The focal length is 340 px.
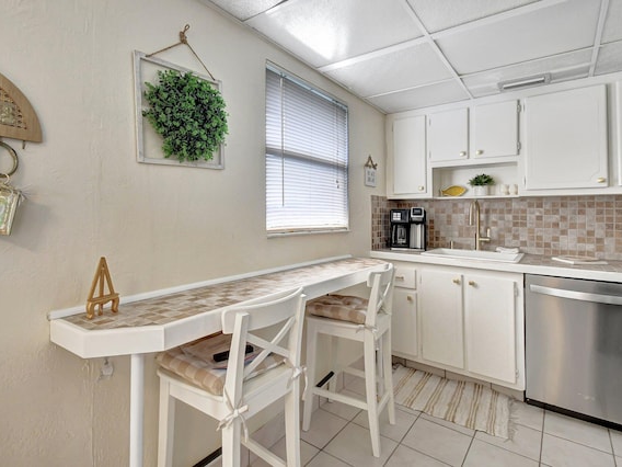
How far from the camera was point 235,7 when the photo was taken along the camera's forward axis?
1668 mm

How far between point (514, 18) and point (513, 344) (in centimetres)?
201

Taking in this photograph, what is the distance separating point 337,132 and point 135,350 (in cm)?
214

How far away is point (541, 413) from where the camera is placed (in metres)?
2.26

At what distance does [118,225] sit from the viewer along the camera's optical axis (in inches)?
52.9

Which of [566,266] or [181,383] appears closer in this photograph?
[181,383]

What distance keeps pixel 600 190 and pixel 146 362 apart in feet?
9.79

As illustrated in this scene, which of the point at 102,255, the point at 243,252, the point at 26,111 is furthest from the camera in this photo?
the point at 243,252

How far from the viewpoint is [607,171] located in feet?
7.70

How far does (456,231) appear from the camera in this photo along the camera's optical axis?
10.6ft

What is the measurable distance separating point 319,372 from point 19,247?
194 centimetres

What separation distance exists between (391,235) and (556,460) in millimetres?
1991

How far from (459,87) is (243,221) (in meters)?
1.98

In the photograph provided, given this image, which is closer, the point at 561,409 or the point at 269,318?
the point at 269,318

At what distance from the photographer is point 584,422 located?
2.15 meters

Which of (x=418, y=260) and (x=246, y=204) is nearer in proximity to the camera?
(x=246, y=204)

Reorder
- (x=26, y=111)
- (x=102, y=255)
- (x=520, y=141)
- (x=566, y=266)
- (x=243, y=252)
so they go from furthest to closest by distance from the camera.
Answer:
1. (x=520, y=141)
2. (x=566, y=266)
3. (x=243, y=252)
4. (x=102, y=255)
5. (x=26, y=111)

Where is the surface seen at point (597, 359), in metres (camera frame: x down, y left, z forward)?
(0.76, -1.73, 2.07)

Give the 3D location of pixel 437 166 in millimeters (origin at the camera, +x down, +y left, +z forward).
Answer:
(-601, -1127, 3047)

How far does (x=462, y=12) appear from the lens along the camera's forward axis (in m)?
1.68

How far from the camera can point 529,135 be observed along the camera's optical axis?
2602 mm

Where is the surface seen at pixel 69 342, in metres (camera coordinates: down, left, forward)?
(0.34, 0.75, 1.06)

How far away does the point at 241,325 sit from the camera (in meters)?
1.10
